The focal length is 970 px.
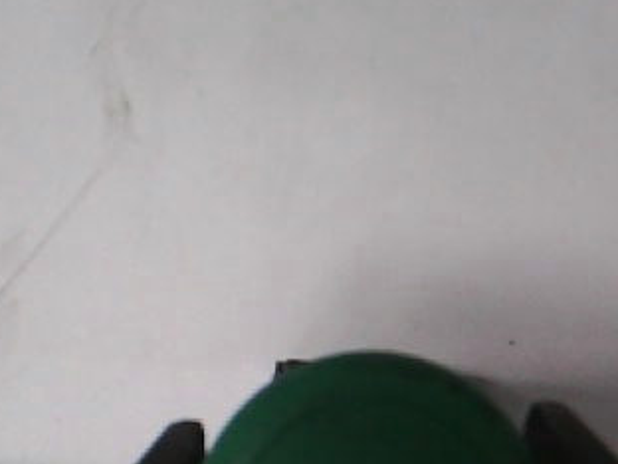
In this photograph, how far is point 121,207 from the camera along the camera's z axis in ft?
0.620

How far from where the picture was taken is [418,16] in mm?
191

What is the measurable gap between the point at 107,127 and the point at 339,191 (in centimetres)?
4.7

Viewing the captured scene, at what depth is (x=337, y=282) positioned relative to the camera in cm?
18.3

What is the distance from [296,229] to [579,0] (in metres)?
0.071

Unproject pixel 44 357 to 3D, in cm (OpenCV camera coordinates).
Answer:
(-4.9, 2.3, 18.4)

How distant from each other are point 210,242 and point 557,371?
2.72 inches

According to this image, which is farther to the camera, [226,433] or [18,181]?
[18,181]

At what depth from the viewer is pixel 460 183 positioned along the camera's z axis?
0.185 meters

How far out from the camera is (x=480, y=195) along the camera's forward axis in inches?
7.25

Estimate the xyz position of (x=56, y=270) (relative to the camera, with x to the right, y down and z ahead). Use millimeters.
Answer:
(-48, 7, 187)

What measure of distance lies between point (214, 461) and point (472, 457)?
0.082 ft

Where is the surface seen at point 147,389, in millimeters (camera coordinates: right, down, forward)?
(-30, 29, 182)

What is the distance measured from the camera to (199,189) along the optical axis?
0.188 m

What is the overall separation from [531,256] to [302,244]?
0.043 metres

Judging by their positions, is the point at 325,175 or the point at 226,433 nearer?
the point at 226,433

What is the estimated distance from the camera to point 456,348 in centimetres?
18.0

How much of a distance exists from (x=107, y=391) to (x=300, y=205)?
0.162 feet

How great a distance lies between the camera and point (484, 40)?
0.189 meters

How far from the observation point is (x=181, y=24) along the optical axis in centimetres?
19.4

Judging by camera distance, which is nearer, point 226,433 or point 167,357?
point 226,433
